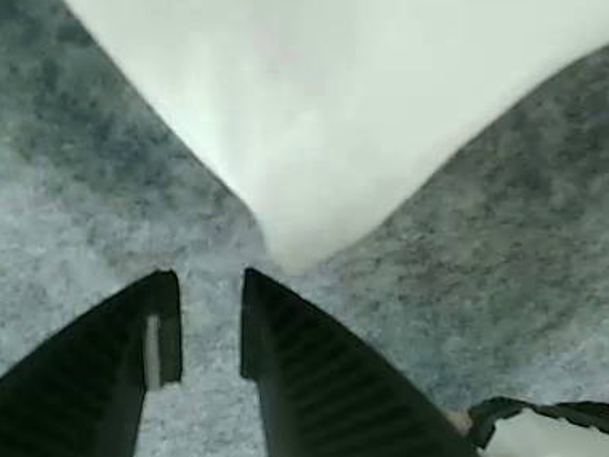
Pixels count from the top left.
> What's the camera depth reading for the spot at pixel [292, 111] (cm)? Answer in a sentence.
The spot at pixel [292, 111] sits about 11.3 cm away.
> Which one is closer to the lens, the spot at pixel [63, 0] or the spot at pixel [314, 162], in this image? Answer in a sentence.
The spot at pixel [63, 0] is nearer the lens.
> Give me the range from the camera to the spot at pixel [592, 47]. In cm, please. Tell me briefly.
Looks like 12.2 cm.
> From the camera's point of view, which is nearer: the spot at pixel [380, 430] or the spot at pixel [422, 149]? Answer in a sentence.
That would be the spot at pixel [380, 430].
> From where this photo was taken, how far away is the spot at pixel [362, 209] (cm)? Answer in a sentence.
It's roughly 13.4 cm from the lens.
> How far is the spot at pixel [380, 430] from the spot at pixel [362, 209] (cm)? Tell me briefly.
Roughly 5.2 cm in a straight line.
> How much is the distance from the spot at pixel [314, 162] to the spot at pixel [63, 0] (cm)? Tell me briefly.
About 4.9 cm apart.
